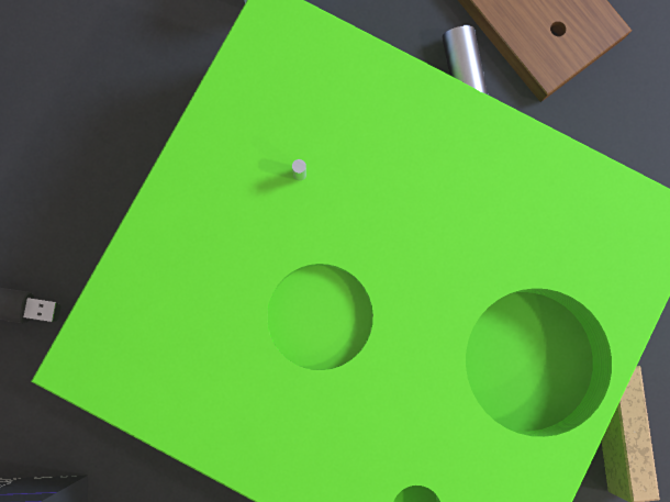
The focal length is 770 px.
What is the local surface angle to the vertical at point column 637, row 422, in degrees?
90
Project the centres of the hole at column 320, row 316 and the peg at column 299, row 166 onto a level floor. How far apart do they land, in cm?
4.9
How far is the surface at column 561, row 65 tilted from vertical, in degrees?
90
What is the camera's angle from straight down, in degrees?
7
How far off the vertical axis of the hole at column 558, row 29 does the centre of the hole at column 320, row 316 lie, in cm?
16.3
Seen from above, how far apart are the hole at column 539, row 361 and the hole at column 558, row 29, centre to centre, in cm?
14.5
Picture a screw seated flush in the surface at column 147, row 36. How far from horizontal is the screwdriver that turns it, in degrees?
90
